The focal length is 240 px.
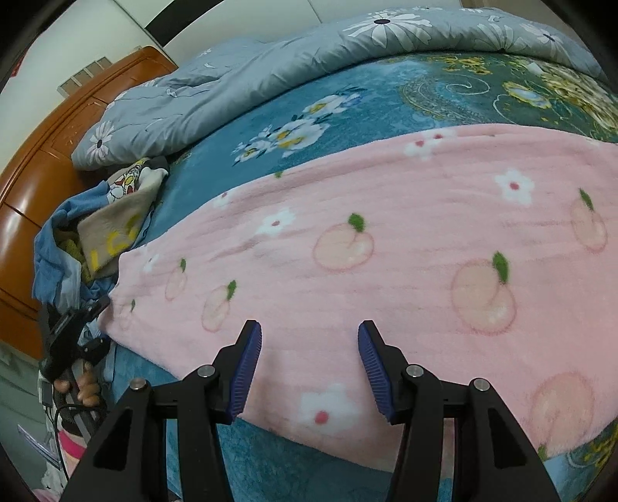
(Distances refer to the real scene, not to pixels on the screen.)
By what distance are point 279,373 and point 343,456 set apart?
0.217 ft

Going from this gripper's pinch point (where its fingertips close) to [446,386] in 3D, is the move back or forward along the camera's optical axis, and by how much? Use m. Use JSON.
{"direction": "back", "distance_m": 0.061}

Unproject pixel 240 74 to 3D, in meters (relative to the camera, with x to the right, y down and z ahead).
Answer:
(-0.197, -0.557, 0.501)

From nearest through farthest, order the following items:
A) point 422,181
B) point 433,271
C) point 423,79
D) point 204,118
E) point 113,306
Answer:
point 433,271 < point 422,181 < point 423,79 < point 113,306 < point 204,118

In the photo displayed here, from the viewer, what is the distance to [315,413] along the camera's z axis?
0.116 metres

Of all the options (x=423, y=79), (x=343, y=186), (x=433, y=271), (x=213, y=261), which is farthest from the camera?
(x=423, y=79)

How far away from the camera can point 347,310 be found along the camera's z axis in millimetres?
139

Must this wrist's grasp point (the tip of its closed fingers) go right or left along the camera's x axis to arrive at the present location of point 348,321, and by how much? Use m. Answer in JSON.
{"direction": "right", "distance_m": 0.022}

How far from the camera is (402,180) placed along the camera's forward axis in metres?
0.160

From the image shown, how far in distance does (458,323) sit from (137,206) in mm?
572

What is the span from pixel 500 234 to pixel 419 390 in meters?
0.110

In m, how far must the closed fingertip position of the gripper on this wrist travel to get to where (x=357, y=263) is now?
0.053

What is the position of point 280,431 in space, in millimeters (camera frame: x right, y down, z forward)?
(-17, 103, 120)

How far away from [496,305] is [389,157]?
0.138 metres

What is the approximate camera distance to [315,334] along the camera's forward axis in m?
0.140

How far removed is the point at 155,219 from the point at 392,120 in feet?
1.563

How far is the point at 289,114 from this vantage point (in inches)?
14.24

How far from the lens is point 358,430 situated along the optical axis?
0.332 ft

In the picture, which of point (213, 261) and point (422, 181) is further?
point (213, 261)

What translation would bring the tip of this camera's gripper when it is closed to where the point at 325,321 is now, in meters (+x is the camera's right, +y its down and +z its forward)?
(0.009, -0.003, 0.013)

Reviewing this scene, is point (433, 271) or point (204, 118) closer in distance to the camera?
point (433, 271)

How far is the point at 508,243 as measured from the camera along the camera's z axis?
0.341ft

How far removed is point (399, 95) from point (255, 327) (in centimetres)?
34.3

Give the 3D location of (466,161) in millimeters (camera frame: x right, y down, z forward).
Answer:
(121, -80, 139)

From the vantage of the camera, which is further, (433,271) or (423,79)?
(423,79)

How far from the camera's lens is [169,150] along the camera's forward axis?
0.532m

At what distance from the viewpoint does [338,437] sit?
104 mm
